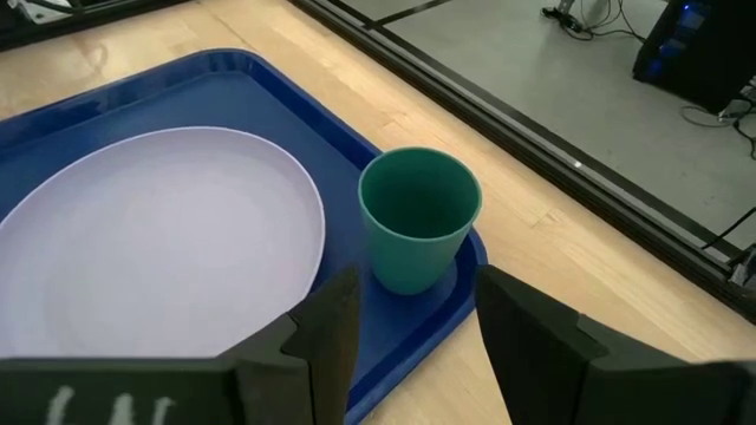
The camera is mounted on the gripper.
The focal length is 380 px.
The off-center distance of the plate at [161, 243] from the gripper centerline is 19cm left.
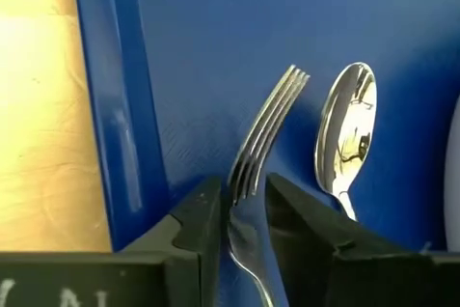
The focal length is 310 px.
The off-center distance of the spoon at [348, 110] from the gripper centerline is 4cm right.
